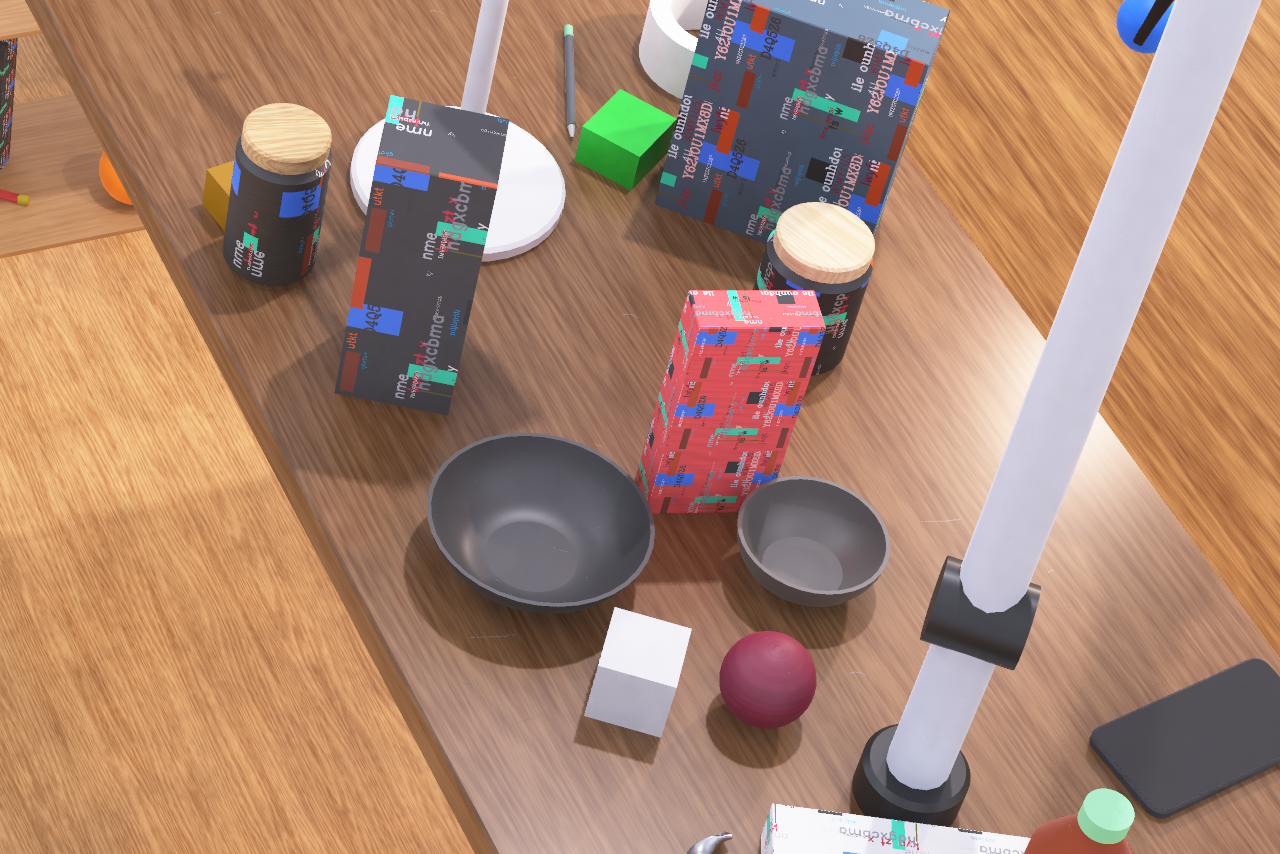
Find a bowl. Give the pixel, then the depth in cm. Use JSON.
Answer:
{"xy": [540, 522], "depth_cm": 216.2}

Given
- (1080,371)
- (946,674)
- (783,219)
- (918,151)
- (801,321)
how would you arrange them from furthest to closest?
(918,151)
(783,219)
(801,321)
(946,674)
(1080,371)

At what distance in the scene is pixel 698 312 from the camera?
207.3 cm

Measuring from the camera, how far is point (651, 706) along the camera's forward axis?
2.04 m

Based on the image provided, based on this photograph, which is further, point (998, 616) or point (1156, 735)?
point (1156, 735)

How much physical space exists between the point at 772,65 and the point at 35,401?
3.807 feet

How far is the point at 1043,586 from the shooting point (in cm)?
221.5

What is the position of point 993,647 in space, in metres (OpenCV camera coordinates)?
(0.208, 0.130, 1.914)

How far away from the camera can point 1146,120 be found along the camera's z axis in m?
1.71

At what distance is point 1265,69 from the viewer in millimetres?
2546

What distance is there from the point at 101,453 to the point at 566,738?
4.033ft

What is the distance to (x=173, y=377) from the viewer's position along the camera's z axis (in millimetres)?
3253

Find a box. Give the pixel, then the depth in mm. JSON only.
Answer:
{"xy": [420, 254], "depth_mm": 2114}

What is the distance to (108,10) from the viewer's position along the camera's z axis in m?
2.44

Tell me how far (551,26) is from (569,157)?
151 mm

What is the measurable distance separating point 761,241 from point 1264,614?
59.8 centimetres

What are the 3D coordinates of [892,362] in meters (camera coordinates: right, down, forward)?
(0.182, -0.046, 2.340)

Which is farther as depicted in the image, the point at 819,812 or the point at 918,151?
the point at 918,151

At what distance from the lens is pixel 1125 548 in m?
2.25
